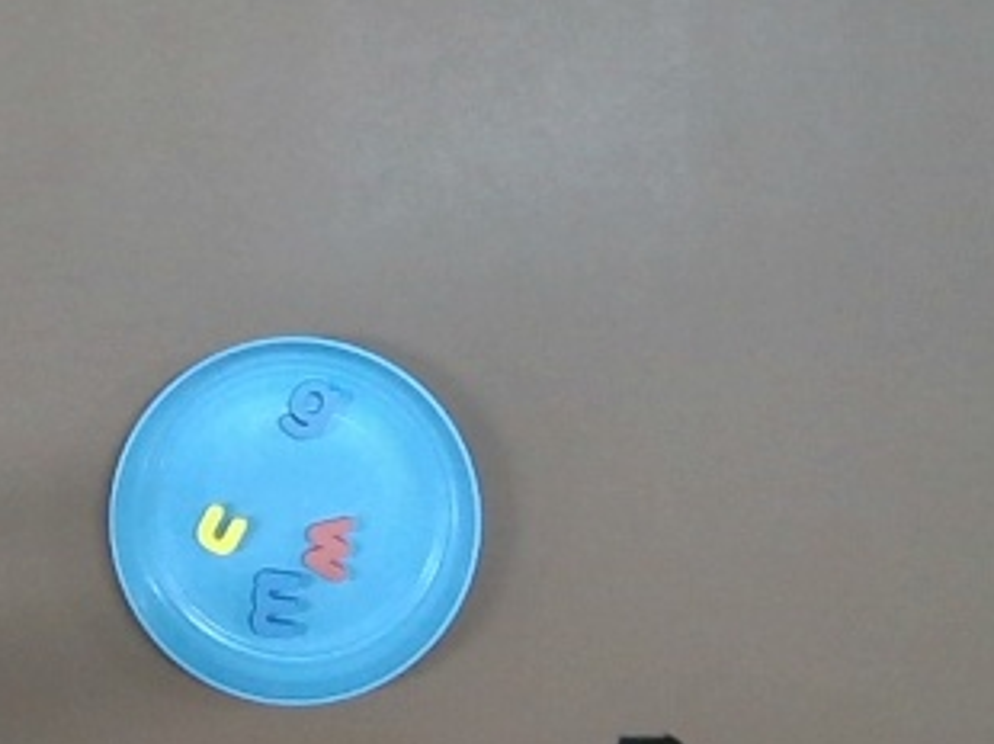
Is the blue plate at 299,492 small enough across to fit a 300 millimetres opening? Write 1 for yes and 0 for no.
1

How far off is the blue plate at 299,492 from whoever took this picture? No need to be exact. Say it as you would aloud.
six hundred eighty millimetres

